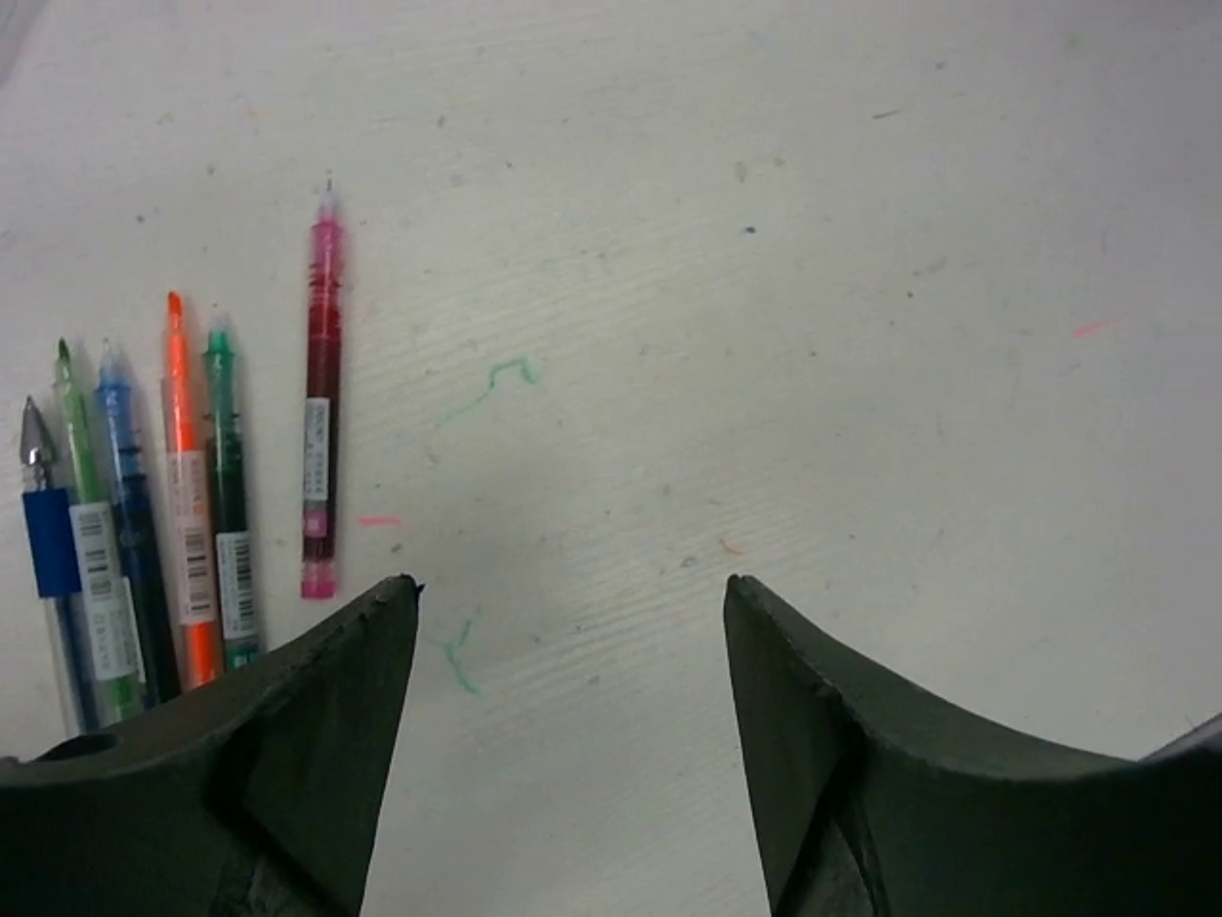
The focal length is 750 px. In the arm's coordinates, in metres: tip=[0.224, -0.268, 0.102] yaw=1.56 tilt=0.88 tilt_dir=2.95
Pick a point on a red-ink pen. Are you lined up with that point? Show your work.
Red-ink pen: pixel (319, 478)
Where the gripper would land if it went straight down: (531, 546)
Gap right in the picture ≈ -0.063 m
Gap up in the picture ≈ 0.022 m
Picture right, in the arm's axes = (cos(yaw), sin(yaw)) = (cos(1.56), sin(1.56)) = (0.011, 1.000)
Picture up, in the arm's axes = (-sin(yaw), cos(yaw)) = (-1.000, 0.011)
Move = gap right * picture right + gap up * picture up = -0.063 * (0.011, 1.000) + 0.022 * (-1.000, 0.011) = (-0.023, -0.063) m
Goal = tip + move = (0.224, -0.268) + (-0.023, -0.063) = (0.201, -0.331) m
Length of the move = sqrt((-0.023)^2 + (-0.063)^2) = 0.067 m
Lined up (within 0.02 m)? 0.067 >= 0.02, so no
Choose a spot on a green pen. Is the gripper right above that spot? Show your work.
Green pen: pixel (104, 587)
Where the gripper would land if it went straight down: (531, 546)
Gap right in the picture ≈ -0.118 m
Gap up in the picture ≈ -0.008 m
Picture right, in the arm's axes = (cos(yaw), sin(yaw)) = (cos(1.56), sin(1.56)) = (0.011, 1.000)
Picture up, in the arm's axes = (-sin(yaw), cos(yaw)) = (-1.000, 0.011)
Move = gap right * picture right + gap up * picture up = -0.118 * (0.011, 1.000) + (-0.008) * (-1.000, 0.011) = (0.007, -0.118) m
Goal = tip + move = (0.224, -0.268) + (0.007, -0.118) = (0.231, -0.386) m
Length of the move = sqrt(0.007^2 + (-0.118)^2) = 0.118 m
Lined up (within 0.02 m)? 0.118 >= 0.02, so no
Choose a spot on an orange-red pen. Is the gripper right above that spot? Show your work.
Orange-red pen: pixel (184, 447)
Where the gripper would land if it went straight down: (531, 546)
Gap right in the picture ≈ -0.098 m
Gap up in the picture ≈ 0.031 m
Picture right, in the arm's axes = (cos(yaw), sin(yaw)) = (cos(1.56), sin(1.56)) = (0.011, 1.000)
Picture up, in the arm's axes = (-sin(yaw), cos(yaw)) = (-1.000, 0.011)
Move = gap right * picture right + gap up * picture up = -0.098 * (0.011, 1.000) + 0.031 * (-1.000, 0.011) = (-0.032, -0.098) m
Goal = tip + move = (0.224, -0.268) + (-0.032, -0.098) = (0.192, -0.366) m
Length of the move = sqrt((-0.032)^2 + (-0.098)^2) = 0.103 m
Lined up (within 0.02 m)? 0.103 >= 0.02, so no
